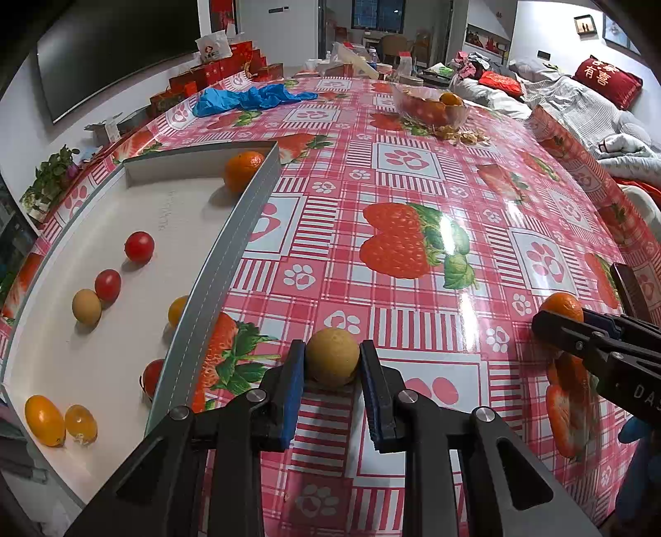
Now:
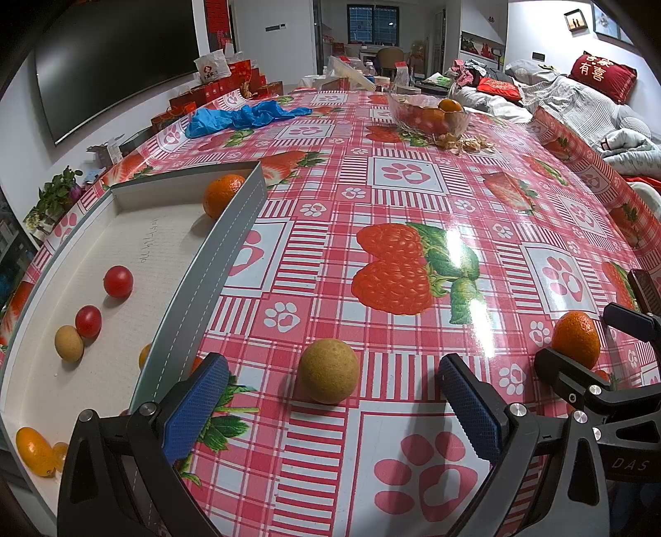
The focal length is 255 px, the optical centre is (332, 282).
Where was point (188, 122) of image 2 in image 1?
[195, 101]
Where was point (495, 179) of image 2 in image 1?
[489, 170]
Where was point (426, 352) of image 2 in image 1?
[423, 310]
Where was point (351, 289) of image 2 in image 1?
[359, 255]
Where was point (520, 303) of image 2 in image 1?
[505, 278]
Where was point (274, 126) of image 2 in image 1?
[281, 109]
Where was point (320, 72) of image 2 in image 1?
[323, 56]
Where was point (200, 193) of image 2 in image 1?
[219, 167]
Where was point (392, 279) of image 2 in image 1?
[394, 249]
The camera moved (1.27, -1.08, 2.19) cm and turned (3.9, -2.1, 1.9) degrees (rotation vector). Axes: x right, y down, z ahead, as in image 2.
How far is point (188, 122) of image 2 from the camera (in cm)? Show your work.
In image 1: (195, 101)
Lens distortion: too large to triangulate
Estimated depth: about 35.1 cm
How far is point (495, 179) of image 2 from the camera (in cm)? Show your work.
In image 1: (489, 170)
Lens distortion: too large to triangulate
Estimated depth: about 22.9 cm
